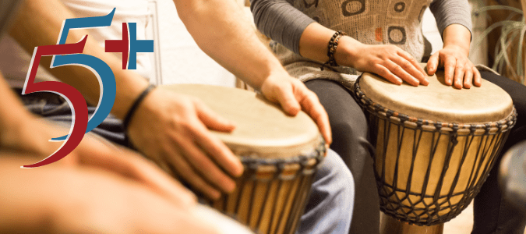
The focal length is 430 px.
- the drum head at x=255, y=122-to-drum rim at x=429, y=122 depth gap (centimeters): 23.9
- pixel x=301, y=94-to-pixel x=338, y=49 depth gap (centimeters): 34.1
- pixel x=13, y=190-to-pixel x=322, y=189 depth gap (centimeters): 51.7
